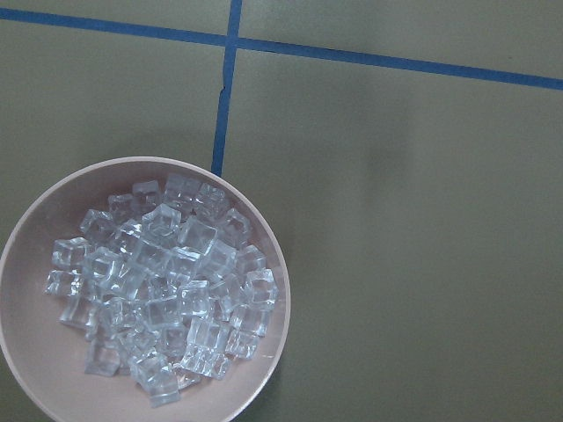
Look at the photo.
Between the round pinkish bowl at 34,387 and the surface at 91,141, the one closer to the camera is the round pinkish bowl at 34,387.
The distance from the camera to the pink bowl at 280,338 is 29cm.
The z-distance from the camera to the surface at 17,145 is 37cm.
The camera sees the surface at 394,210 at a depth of 38cm.
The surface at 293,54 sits 38cm from the camera.
